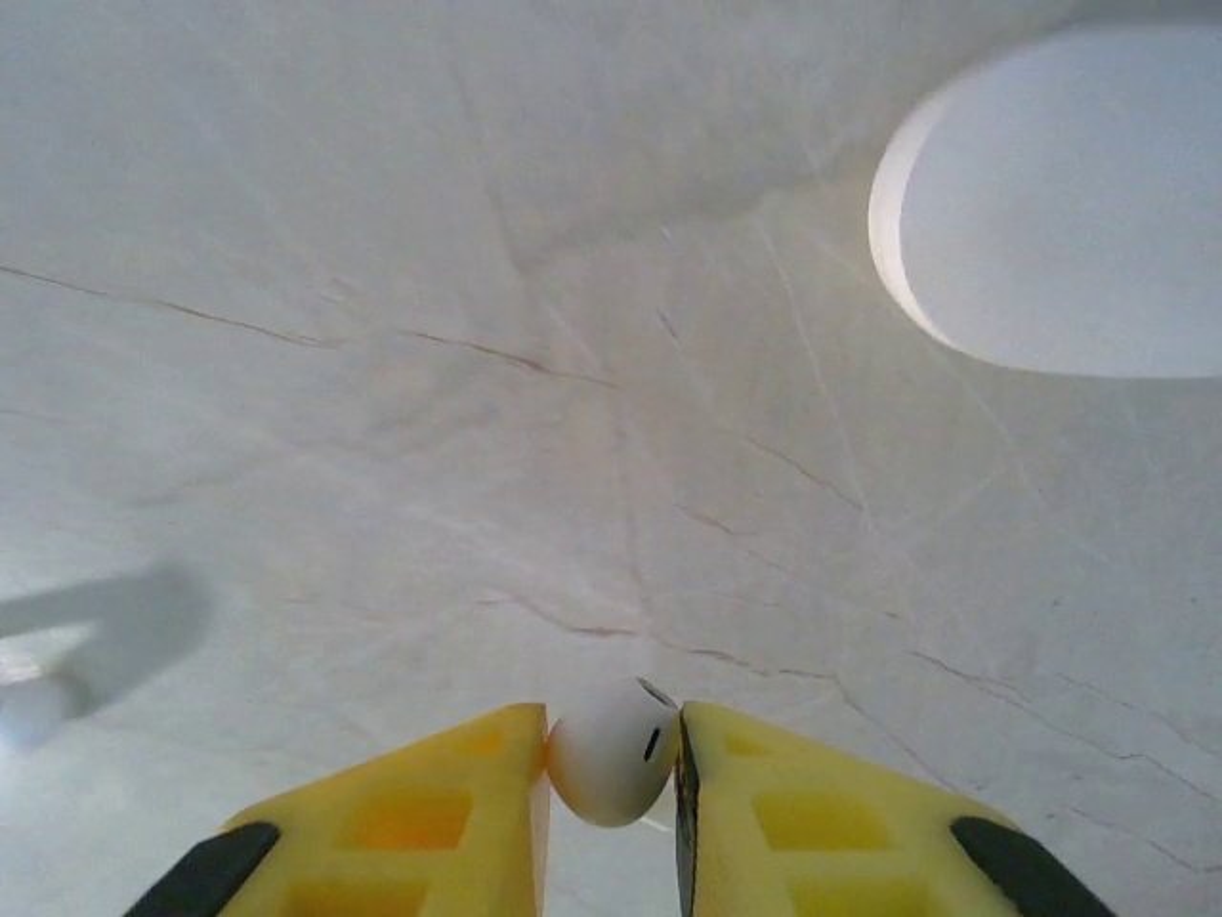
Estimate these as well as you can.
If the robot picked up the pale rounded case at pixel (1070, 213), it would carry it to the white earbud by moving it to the left in the frame.
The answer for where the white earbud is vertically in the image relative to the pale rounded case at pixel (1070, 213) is down.
